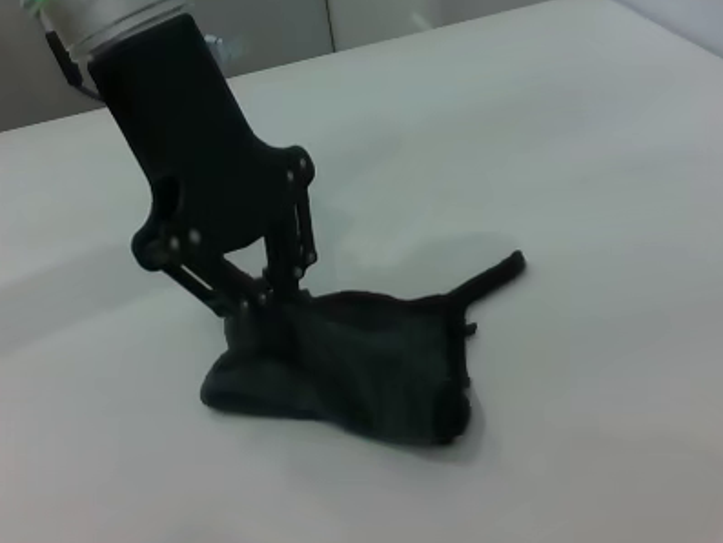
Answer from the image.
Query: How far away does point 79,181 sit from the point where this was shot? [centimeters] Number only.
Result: 66.2
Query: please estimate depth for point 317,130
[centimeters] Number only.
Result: 68.2
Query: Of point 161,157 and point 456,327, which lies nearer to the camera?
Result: point 161,157
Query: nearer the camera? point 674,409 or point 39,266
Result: point 674,409
